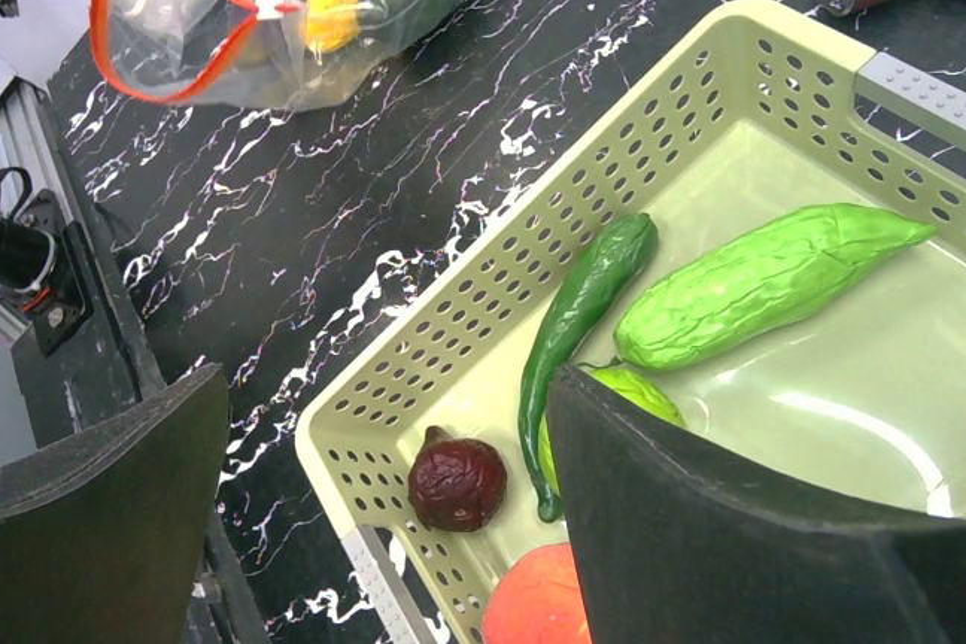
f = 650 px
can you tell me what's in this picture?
a robot gripper's dark fingers reach over a pale green basket of fake-looking vegetables on a black marbled surface, with a clear plastic bag nearby.
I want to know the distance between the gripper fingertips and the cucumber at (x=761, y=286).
around 20.2 cm
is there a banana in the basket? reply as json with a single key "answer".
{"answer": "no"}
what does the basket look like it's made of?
it looks like it's made of plastic.
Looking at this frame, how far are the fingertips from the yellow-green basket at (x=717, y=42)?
around 23.9 cm
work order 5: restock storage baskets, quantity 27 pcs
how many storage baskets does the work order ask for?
27 pcs
